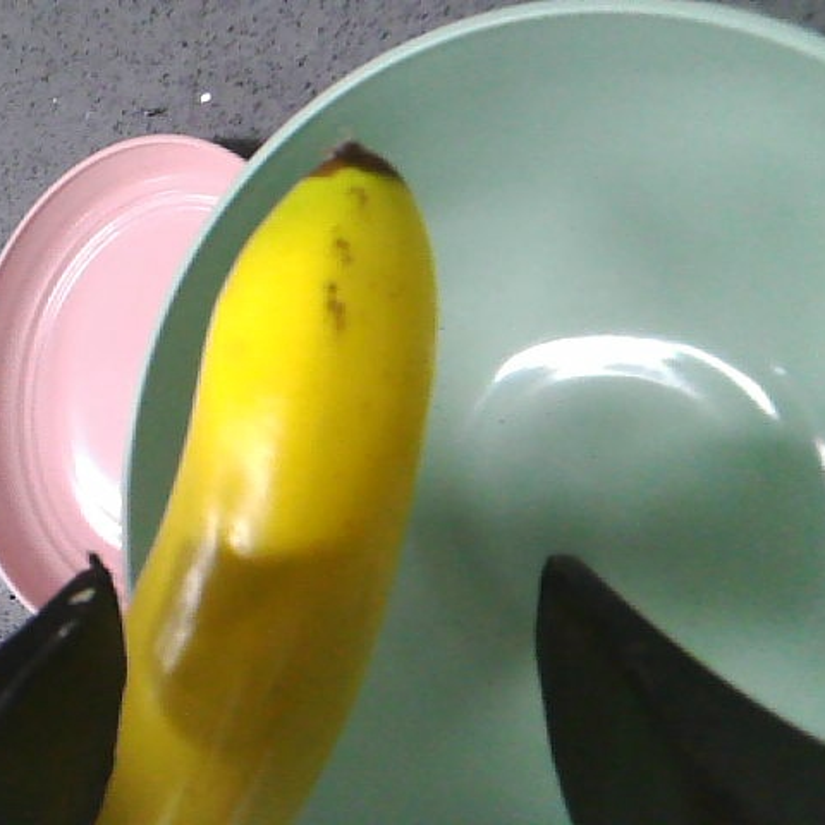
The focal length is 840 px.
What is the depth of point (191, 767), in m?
0.121
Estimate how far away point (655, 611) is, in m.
0.222
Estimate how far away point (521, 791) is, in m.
0.213
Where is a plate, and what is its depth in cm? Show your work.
Position in the image: (78, 291)
Edge pixels: (10, 585), (138, 138)
Apparent size = sqrt((138 - 10)^2 + (585 - 138)^2) = 465 px
Actual size ≈ 19.3 cm
Distance = focal length * actual size / apparent size = 840 * 19.3 / 465 = 34.9 cm
